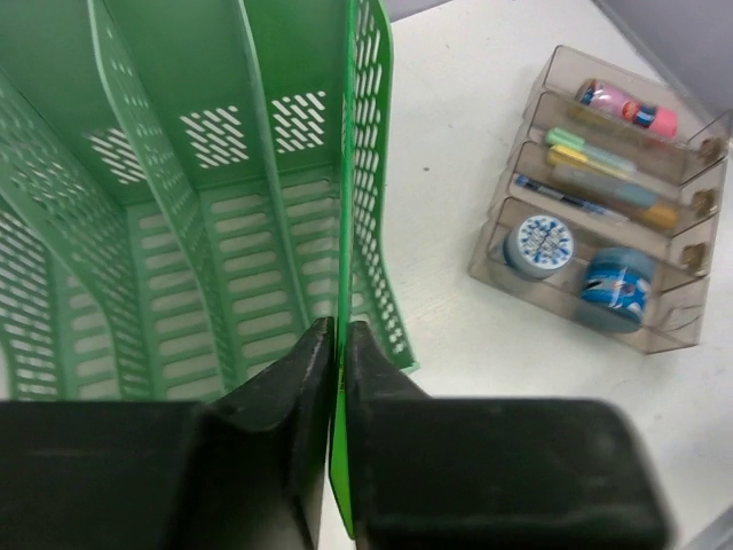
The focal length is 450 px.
Tell me the distance from the camera to the point at (x=731, y=331).
A) 52.0cm
B) 33.8cm
Answer: A
What's the distance between the point at (x=244, y=328) and the point at (x=209, y=225)?
A) 12.2cm
B) 39.2cm
C) 70.4cm
D) 21.8cm
Answer: A
Range to the point at (x=244, y=328)?
A) 21.6cm
B) 100.1cm
C) 10.0cm
D) 46.5cm
Answer: D
